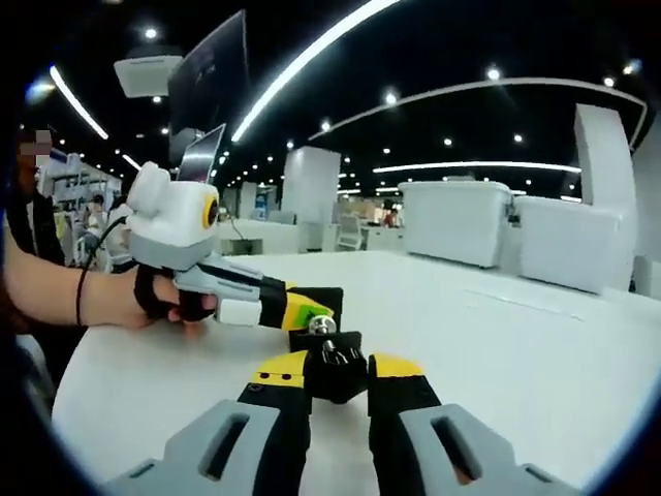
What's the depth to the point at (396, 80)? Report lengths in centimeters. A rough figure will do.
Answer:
240 cm
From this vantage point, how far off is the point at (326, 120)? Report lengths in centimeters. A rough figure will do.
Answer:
386 cm
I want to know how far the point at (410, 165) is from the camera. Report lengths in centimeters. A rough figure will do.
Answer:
490 cm
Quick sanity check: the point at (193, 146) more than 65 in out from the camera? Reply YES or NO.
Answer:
NO
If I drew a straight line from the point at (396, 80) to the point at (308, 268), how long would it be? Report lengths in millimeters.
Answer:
3270 mm
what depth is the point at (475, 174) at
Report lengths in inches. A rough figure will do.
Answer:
174 in
